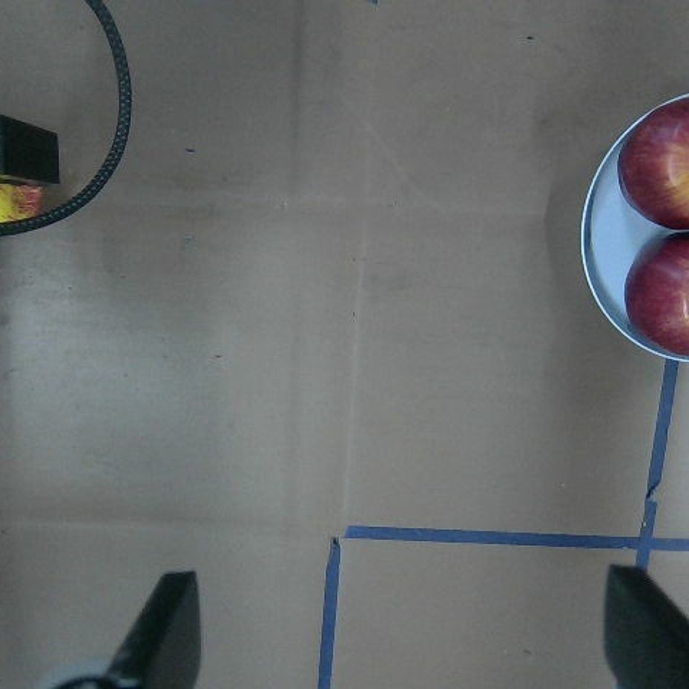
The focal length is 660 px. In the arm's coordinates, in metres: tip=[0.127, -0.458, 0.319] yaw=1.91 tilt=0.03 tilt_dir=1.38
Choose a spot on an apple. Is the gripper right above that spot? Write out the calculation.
Apple: pixel (688, 164)
Going straight down, the gripper lands at: (355, 378)
Offset right in the image ≈ 0.195 m
Offset up in the image ≈ 0.136 m
Image right, in the arm's axes = (cos(yaw), sin(yaw)) = (cos(1.91), sin(1.91)) = (-0.333, 0.943)
Image up, in the arm's axes = (-sin(yaw), cos(yaw)) = (-0.943, -0.333)
Move = offset right · image right + offset up · image up = 0.195 · (-0.333, 0.943) + 0.136 · (-0.943, -0.333) = (-0.193, 0.139) m
Target = tip + move = (0.127, -0.458) + (-0.193, 0.139) = (-0.066, -0.319) m
Length of the move = √((-0.193)² + 0.139²) = 0.238 m
Lined up (within 0.02 m)? 0.238 ≥ 0.02, so no
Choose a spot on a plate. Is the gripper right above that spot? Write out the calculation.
Plate: pixel (615, 230)
Going straight down, the gripper lands at: (355, 378)
Offset right in the image ≈ 0.181 m
Offset up in the image ≈ 0.102 m
Image right, in the arm's axes = (cos(yaw), sin(yaw)) = (cos(1.91), sin(1.91)) = (-0.333, 0.943)
Image up, in the arm's axes = (-sin(yaw), cos(yaw)) = (-0.943, -0.333)
Move = offset right · image right + offset up · image up = 0.181 · (-0.333, 0.943) + 0.102 · (-0.943, -0.333) = (-0.156, 0.137) m
Target = tip + move = (0.127, -0.458) + (-0.156, 0.137) = (-0.029, -0.321) m
Length of the move = √((-0.156)² + 0.137²) = 0.208 m
Lined up (within 0.02 m)? 0.208 ≥ 0.02, so no
